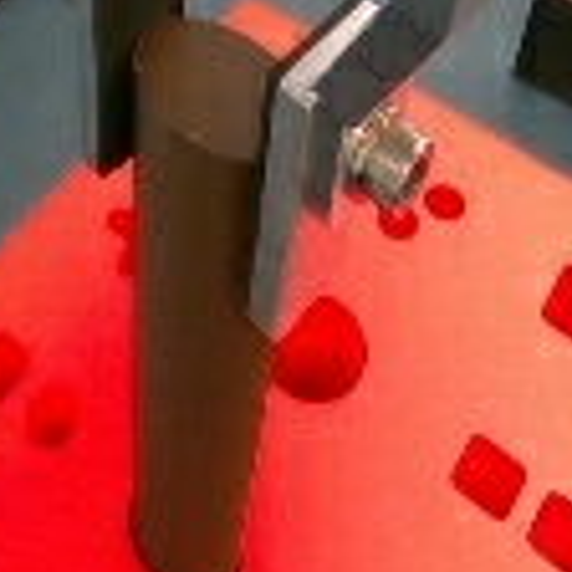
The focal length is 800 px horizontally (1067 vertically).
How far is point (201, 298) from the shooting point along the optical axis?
15.6cm

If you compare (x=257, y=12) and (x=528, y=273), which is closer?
(x=528, y=273)

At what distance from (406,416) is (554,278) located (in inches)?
2.85

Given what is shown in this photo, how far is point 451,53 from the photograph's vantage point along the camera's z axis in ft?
1.455

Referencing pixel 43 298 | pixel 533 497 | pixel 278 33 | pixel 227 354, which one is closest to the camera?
pixel 227 354

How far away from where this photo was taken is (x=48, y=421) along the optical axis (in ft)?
0.830

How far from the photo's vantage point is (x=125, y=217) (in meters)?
0.296

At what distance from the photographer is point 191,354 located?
167mm

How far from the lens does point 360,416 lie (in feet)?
0.842

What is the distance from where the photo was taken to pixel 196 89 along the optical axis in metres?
0.143

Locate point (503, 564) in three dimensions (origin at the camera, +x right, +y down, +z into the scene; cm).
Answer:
(6.1, 6.0, 23.5)

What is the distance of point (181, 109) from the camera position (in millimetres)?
140

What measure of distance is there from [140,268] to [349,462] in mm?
106

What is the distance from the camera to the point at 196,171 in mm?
139

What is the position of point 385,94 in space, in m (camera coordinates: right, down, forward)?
(0.014, -0.020, 0.119)

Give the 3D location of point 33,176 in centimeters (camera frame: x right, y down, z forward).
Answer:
(-12.0, -3.9, 37.1)

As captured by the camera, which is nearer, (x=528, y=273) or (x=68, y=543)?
(x=68, y=543)

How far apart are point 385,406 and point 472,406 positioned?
2.7 centimetres

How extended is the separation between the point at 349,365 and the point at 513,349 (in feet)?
0.173

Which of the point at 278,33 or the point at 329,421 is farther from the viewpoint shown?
the point at 278,33

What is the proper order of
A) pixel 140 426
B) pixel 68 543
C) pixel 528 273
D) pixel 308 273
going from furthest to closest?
pixel 528 273, pixel 68 543, pixel 140 426, pixel 308 273

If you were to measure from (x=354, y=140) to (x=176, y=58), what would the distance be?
4.2cm

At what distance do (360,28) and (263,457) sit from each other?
5.52 inches
